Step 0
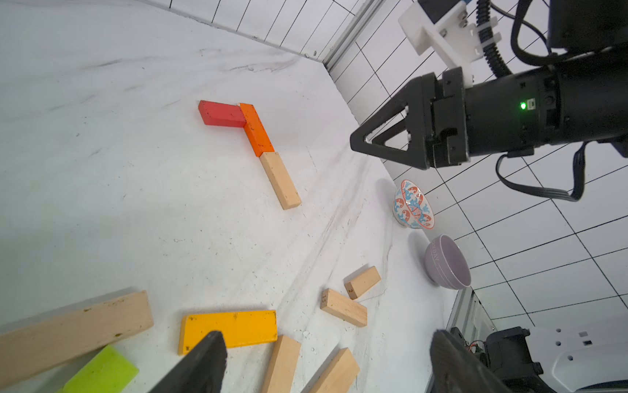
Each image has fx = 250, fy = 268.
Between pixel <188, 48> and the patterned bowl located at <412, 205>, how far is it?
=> Best guess: 20.6 inches.
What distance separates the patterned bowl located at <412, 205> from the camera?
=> The depth is 22.5 inches.
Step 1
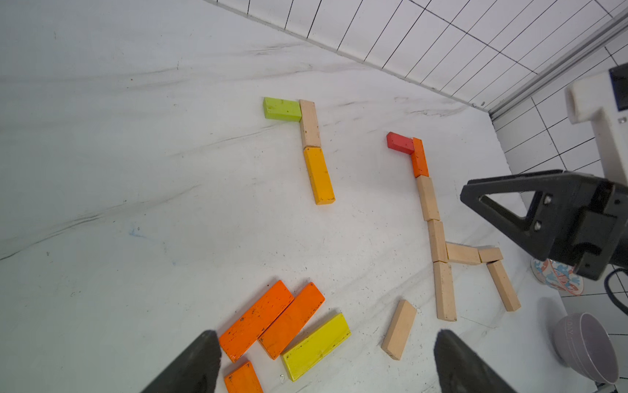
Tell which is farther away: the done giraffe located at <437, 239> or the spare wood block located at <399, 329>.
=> The farther one is the done giraffe.
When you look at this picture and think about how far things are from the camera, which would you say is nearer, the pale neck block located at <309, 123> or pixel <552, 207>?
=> Pixel <552, 207> is closer.
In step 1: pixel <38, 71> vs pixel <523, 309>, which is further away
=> That's pixel <523, 309>.
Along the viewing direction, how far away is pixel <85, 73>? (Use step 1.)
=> 12.6 inches, roughly.
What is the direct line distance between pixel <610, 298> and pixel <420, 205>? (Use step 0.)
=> 16.6 inches
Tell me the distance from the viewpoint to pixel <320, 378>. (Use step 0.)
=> 11.0 inches or so.
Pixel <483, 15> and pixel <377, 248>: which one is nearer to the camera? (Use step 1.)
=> Pixel <377, 248> is in front.
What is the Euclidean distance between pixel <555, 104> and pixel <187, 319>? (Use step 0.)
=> Looks like 12.9 inches.
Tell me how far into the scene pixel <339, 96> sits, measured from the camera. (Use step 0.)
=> Approximately 27.6 inches.
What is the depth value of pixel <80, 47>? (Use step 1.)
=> It's about 13.0 inches away.
